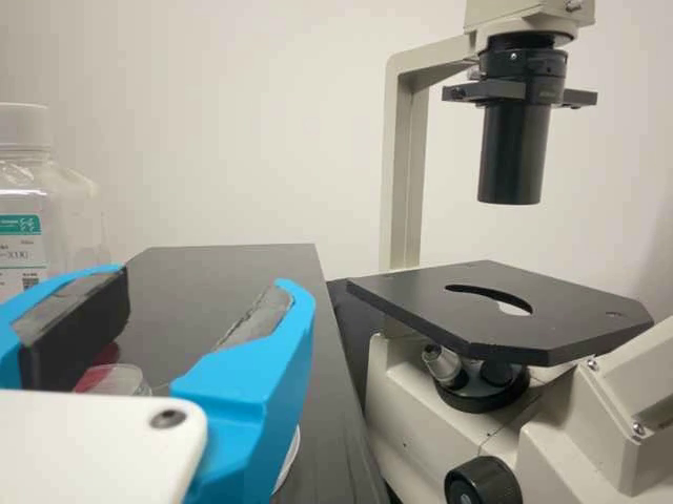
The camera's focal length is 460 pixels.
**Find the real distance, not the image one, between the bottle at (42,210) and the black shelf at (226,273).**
28 cm.

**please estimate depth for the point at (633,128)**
95 cm.

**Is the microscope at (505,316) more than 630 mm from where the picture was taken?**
No.

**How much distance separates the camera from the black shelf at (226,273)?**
55 cm.

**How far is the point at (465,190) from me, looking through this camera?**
103 cm.

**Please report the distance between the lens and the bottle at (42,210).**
27 cm.

